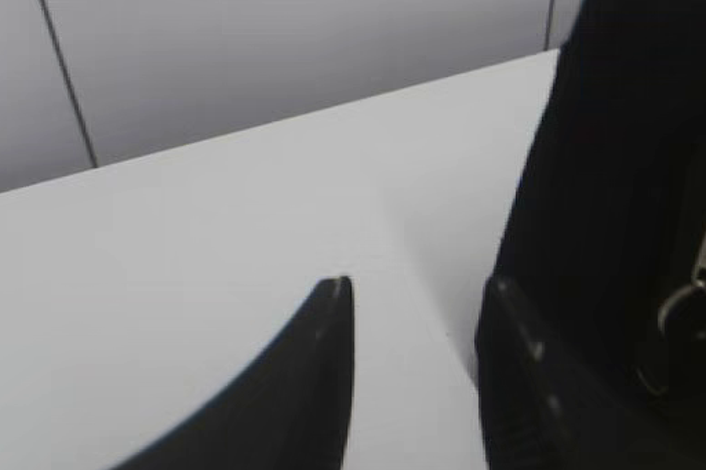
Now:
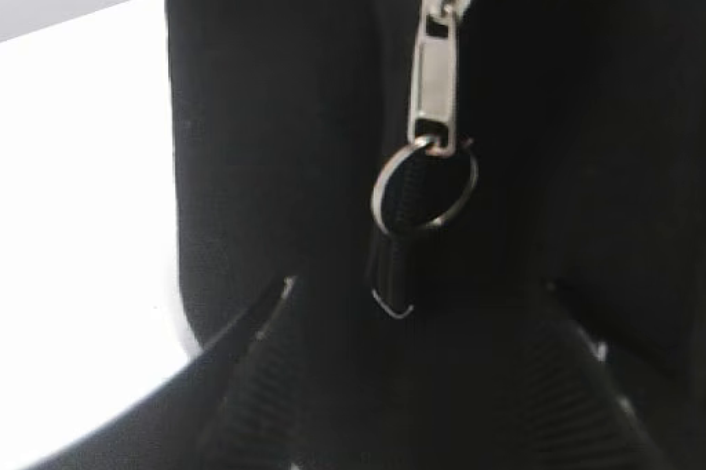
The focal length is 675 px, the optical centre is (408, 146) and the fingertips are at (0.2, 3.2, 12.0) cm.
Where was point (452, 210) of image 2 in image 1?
out of view
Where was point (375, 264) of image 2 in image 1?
[646, 353]
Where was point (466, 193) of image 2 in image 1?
out of view
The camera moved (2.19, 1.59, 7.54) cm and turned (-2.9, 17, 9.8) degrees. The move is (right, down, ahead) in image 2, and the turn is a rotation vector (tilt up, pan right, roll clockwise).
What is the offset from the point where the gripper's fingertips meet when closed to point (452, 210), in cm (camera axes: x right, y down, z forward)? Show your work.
In image 1: out of view, so can't triangulate
Depth: about 12.9 cm
Right of the camera = (x - centre x) * depth / focal length = (452 - 408) * 12.9 / 675 = 0.8 cm
Down from the camera = (y - centre y) * depth / focal length = (210 - 146) * 12.9 / 675 = 1.2 cm
From the fingertips = (right, down, depth) - fingertips = (0.8, 1.2, 12.9) - (0.2, 3.2, 12.0) = (0.6, -2.0, 0.9) cm
Would closing now pinch that exact spot? no
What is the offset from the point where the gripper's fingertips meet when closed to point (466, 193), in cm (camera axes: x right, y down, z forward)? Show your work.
In image 1: out of view, so can't triangulate
Depth: about 12.7 cm
Right of the camera = (x - centre x) * depth / focal length = (466 - 408) * 12.7 / 675 = 1.1 cm
Down from the camera = (y - centre y) * depth / focal length = (193 - 146) * 12.7 / 675 = 0.9 cm
From the fingertips = (right, down, depth) - fingertips = (1.1, 0.9, 12.7) - (0.2, 3.2, 12.0) = (0.9, -2.3, 0.7) cm
Would closing now pinch that exact spot? no
